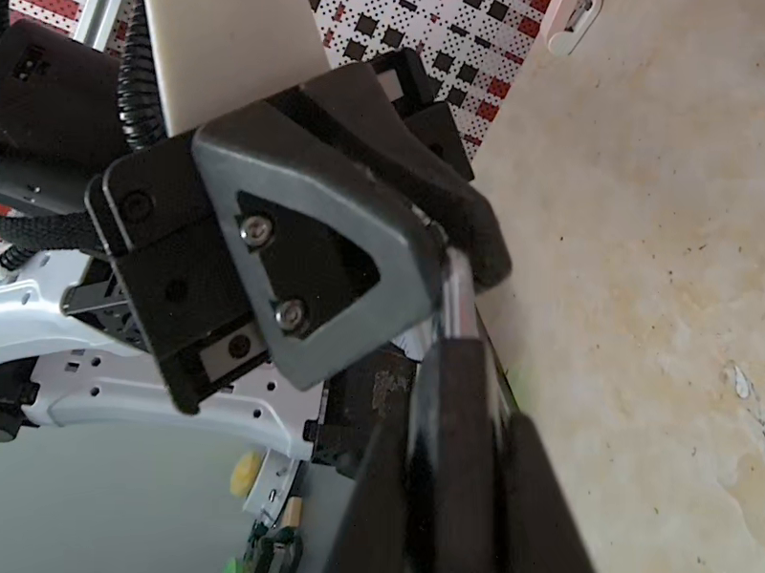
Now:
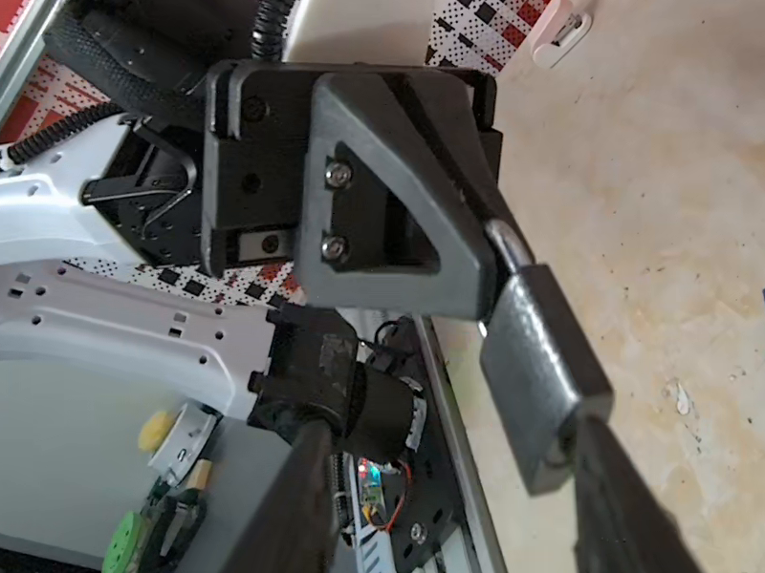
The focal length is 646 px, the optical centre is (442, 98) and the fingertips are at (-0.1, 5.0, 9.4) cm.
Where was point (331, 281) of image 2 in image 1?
[299, 352]
